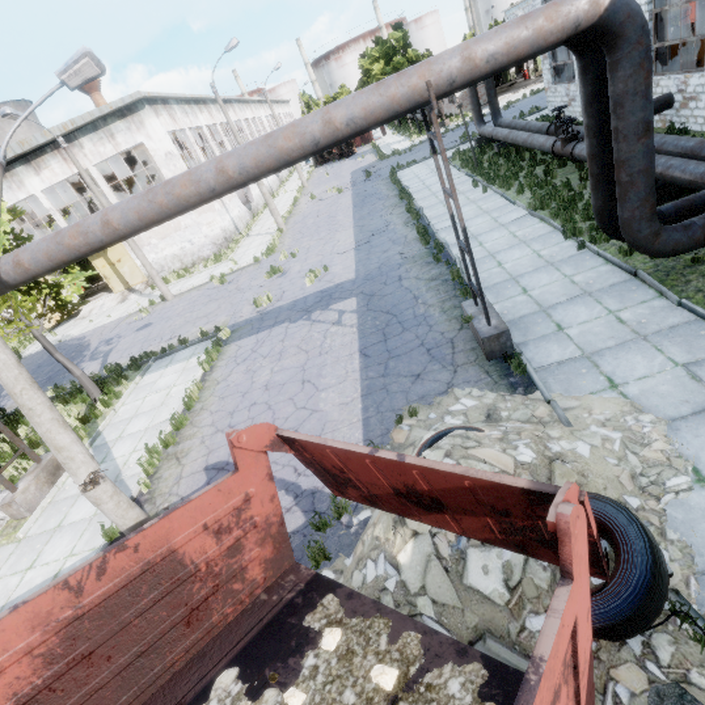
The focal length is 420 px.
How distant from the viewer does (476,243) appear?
13918 mm

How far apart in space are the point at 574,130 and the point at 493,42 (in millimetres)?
11325

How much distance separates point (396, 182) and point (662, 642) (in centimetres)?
2518

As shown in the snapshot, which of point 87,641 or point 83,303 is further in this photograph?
point 83,303

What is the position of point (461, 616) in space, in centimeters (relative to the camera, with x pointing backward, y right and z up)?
(-446, 118, -283)

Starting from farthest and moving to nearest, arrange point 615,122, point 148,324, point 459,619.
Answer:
point 148,324, point 615,122, point 459,619

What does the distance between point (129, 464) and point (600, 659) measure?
35.1 feet

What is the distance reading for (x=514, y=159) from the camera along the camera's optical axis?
19.6 meters

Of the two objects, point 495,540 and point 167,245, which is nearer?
point 495,540

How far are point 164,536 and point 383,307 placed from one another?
9849 millimetres

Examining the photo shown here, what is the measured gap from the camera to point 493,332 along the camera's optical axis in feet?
27.3

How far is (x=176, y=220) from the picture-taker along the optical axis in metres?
28.6

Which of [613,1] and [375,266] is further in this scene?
[375,266]

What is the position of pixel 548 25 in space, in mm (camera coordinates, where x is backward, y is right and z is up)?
(-5822, 2768, 4609)

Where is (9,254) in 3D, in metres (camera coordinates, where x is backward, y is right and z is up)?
(-7.62, -6.05, 1.73)

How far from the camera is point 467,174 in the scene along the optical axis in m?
21.5

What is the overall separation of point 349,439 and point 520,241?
849cm

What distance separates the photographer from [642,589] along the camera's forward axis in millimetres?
3778

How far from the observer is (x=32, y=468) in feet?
38.1

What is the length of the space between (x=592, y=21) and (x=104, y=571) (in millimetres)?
8661

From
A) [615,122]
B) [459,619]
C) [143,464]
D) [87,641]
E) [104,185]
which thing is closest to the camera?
[87,641]

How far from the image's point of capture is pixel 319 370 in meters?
11.1

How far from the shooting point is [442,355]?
9.41m
